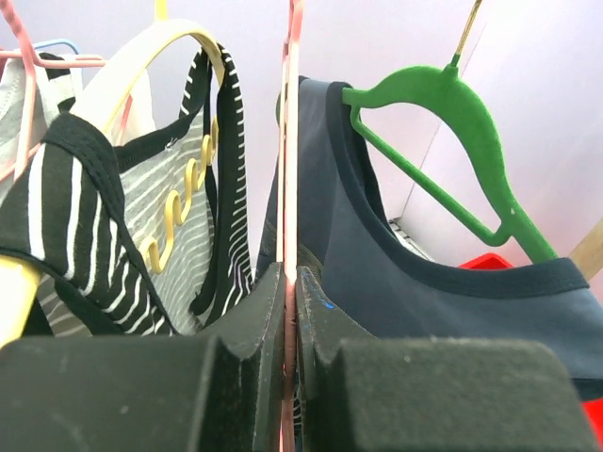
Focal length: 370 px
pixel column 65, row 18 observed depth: 37.6 centimeters
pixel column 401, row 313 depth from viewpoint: 26.2 centimeters
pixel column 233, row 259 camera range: 34.8 centimeters
